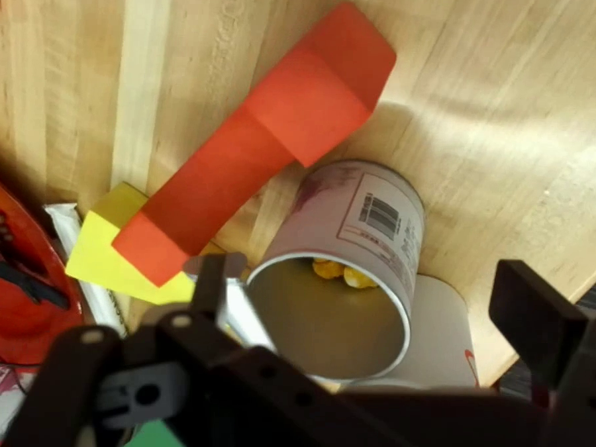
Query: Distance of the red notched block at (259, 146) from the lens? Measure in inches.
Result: Looks like 9.1 in.
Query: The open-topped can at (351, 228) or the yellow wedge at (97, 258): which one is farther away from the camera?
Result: Farther: the yellow wedge
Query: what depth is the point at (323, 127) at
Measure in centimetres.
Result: Roughly 17.5 cm.
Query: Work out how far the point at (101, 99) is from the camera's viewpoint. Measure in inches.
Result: Somewhere near 11.5 in.
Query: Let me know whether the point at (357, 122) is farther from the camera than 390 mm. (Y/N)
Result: N.
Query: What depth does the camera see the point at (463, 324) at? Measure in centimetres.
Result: I'd say 26.9 cm.
